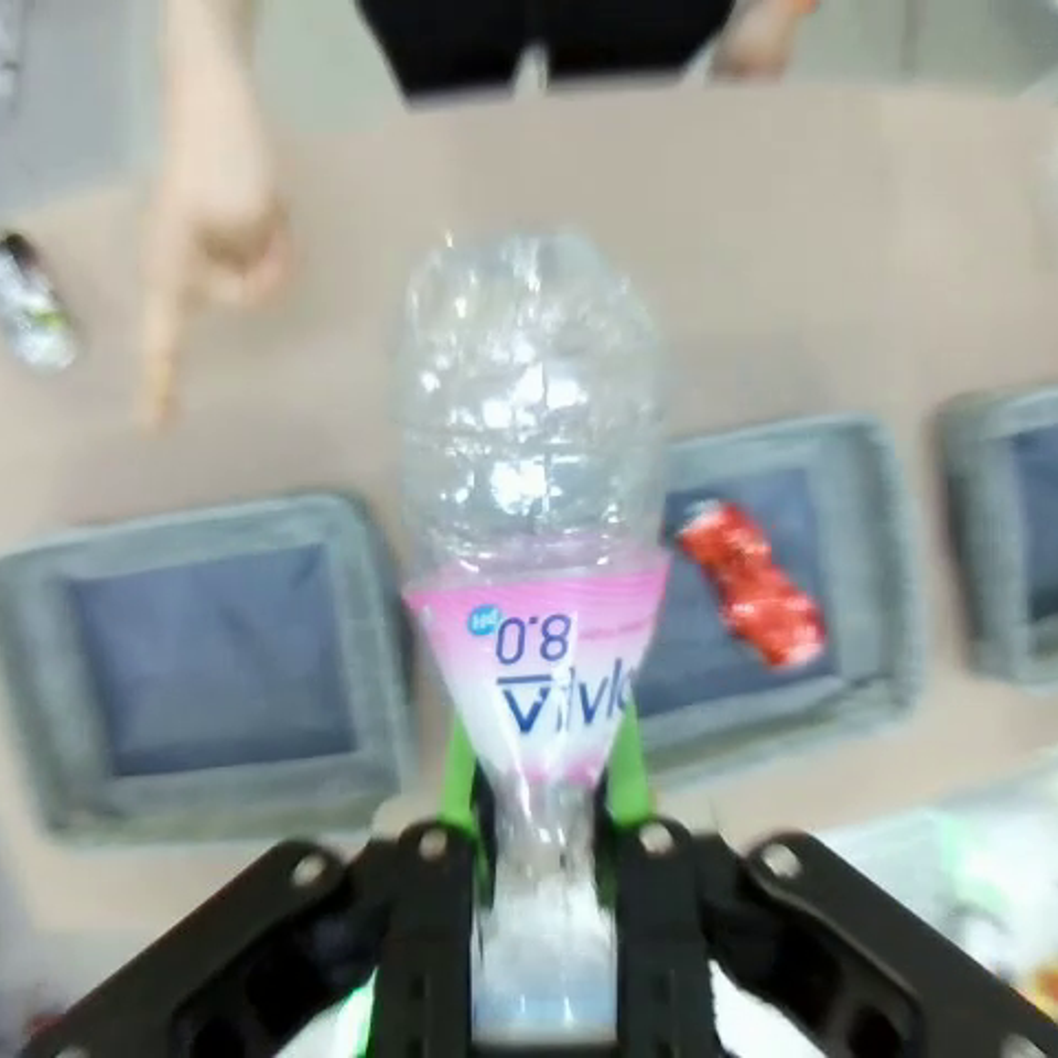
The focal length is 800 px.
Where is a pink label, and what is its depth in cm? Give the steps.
Pixel: (541, 655)
Endpoints: (536, 577), (561, 778)
Apparent size = √((561 − 536)² + (778 − 577)²) = 203 px
True size ≈ 3.0 cm
Distance = focal length × true size / apparent size = 800 × 3.0 / 203 = 11.8 cm
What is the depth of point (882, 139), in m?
0.549
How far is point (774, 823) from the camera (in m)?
0.576
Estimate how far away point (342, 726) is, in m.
0.557
